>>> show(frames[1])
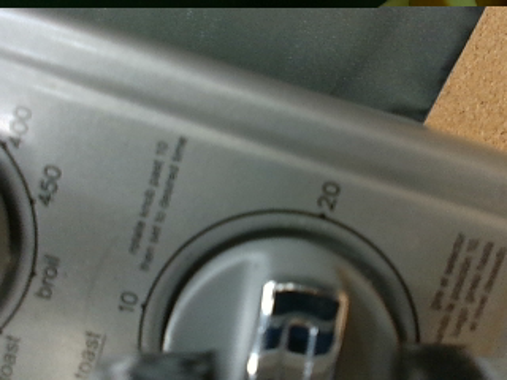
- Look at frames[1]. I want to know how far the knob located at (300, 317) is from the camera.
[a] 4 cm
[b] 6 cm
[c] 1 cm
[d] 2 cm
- [b] 6 cm
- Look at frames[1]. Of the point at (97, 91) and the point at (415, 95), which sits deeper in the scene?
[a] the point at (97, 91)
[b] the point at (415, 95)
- [b] the point at (415, 95)
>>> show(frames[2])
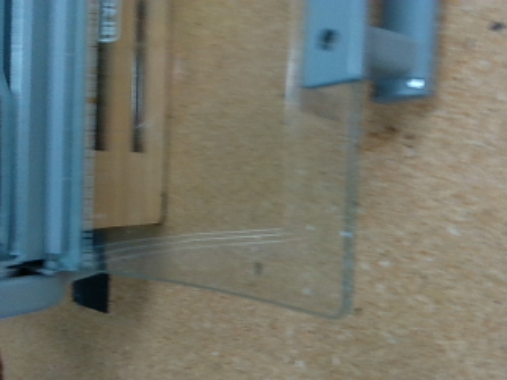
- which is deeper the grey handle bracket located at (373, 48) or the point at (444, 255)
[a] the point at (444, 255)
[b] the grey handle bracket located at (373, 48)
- [a] the point at (444, 255)
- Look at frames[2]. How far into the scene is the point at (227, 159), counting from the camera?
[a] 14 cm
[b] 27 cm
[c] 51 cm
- [b] 27 cm
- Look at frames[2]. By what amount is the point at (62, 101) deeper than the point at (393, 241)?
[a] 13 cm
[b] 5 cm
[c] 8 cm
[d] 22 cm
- [b] 5 cm
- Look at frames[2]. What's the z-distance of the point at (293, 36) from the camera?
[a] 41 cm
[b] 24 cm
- [b] 24 cm
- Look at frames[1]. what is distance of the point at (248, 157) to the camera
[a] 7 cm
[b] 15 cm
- [a] 7 cm
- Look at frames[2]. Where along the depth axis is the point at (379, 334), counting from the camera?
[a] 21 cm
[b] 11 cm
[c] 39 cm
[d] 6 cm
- [a] 21 cm
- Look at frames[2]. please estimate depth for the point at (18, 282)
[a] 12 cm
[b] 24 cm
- [b] 24 cm
